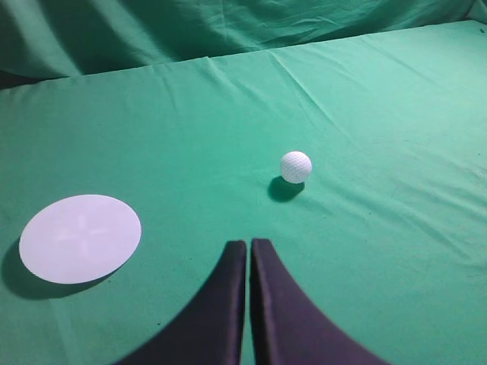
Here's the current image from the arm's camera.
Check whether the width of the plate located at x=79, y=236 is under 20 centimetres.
yes
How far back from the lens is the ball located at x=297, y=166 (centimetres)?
Seen from the camera, the ball located at x=297, y=166 lies at a depth of 44 centimetres.
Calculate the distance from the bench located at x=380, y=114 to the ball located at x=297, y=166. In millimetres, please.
The segment joining the bench located at x=380, y=114 and the ball located at x=297, y=166 has a length of 233 millimetres.
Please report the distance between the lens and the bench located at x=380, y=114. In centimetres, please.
The z-distance from the camera to the bench located at x=380, y=114 is 60 centimetres.
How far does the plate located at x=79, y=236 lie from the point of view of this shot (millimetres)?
The z-distance from the camera to the plate located at x=79, y=236 is 400 millimetres.
